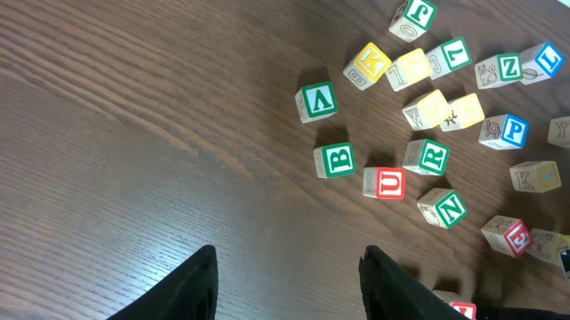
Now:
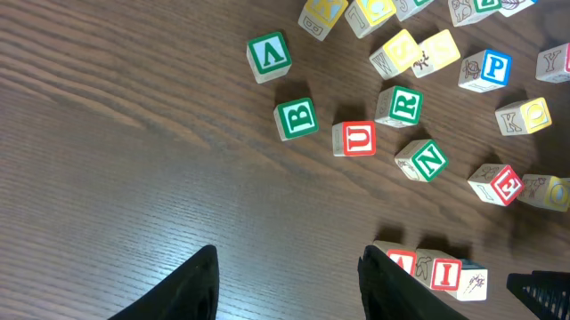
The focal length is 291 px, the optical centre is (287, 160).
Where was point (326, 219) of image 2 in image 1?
[350, 253]
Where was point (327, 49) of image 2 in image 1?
[366, 98]
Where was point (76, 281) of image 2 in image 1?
[115, 290]
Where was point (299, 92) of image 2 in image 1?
[339, 135]
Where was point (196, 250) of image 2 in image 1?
[229, 271]
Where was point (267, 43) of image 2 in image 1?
[318, 90]
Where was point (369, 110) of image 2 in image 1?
[398, 157]
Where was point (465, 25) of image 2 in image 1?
[488, 88]
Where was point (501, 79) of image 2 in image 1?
[519, 142]
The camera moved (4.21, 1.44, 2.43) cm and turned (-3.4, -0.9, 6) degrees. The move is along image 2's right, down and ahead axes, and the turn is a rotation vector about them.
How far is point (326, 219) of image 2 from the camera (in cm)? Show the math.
Same point in image 1: (350, 253)
Lens distortion: small
Without the rotation = (350, 253) rotated by (3.4, 0.9, -6) degrees = (362, 227)
Shift in x = 362 − 326 = 36 px
Pixels from centre = 362 − 287 = 75 px
Depth = (focal length × move right − pixels from centre × move ahead) ÷ shift = (291 × 4.21 − 75 × 2.43) ÷ 36 = (1225.11 − 182.25) ÷ 36 = 1042.86 ÷ 36 = 29.0 cm
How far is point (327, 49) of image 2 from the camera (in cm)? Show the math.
Same point in image 1: (366, 98)
Lens distortion: small
Without the rotation = (366, 98) rotated by (3.4, 0.9, -6) degrees = (364, 71)
Shift in x = 364 − 327 = 37 px
Pixels from centre = 364 − 287 = 77 px
Depth = (focal length × move right − pixels from centre × move ahead) ÷ shift = (291 × 4.21 − 77 × 2.43) ÷ 37 = (1225.11 − 187.11) ÷ 37 = 1038 ÷ 37 = 28.1 cm
